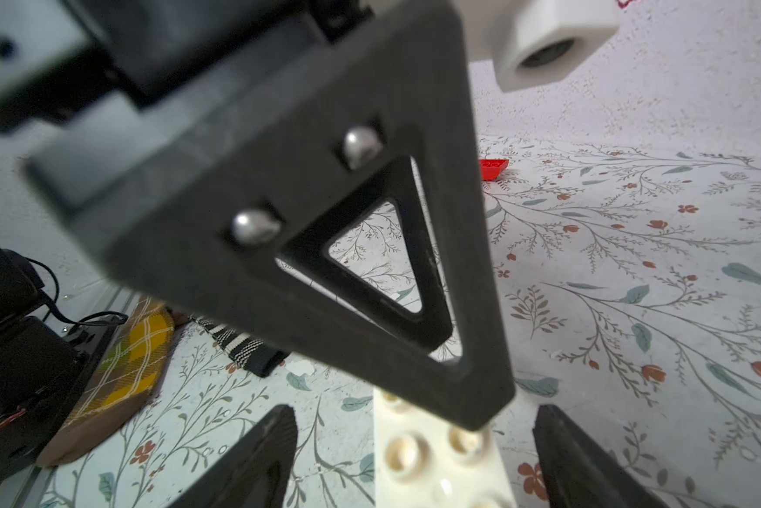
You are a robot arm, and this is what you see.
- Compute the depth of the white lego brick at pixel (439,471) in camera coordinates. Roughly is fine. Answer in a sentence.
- From the lens, the white lego brick at pixel (439,471) is about 72 mm away.
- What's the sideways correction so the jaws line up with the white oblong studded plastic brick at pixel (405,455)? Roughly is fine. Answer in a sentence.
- I need to move sideways to line up with the white oblong studded plastic brick at pixel (405,455), and the move is 3 mm left.
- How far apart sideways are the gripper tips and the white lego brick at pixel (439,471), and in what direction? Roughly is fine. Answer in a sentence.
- To be in line with the white lego brick at pixel (439,471), the fingertips should slide 6 mm right.
